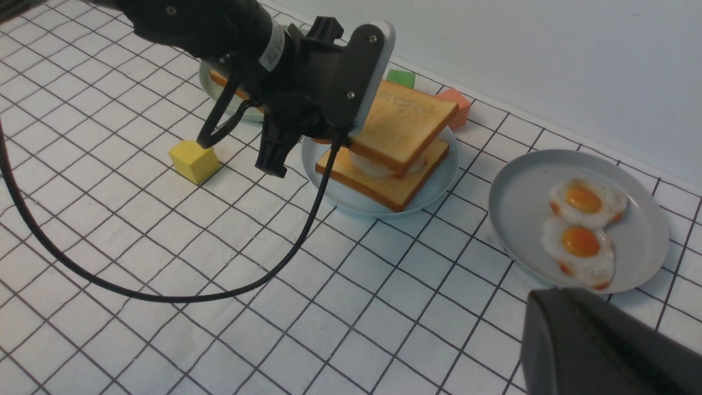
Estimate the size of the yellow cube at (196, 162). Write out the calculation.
Real span ≈ 5.1 cm
Endpoints: (181, 141), (208, 178)
Apparent span = √((208 - 181)² + (178 - 141)²) = 46 px
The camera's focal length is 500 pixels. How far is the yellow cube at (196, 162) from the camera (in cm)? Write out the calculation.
Distance from the camera = focal length × real span / apparent span = 500 × 5.1 / 46 = 55.4 cm
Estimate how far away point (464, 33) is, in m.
0.645
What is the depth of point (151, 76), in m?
0.695
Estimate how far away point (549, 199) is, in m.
0.571
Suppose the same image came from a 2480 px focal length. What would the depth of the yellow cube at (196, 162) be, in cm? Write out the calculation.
Distance from the camera = focal length × real span / apparent span = 2480 × 5.1 / 46 = 275.0 cm
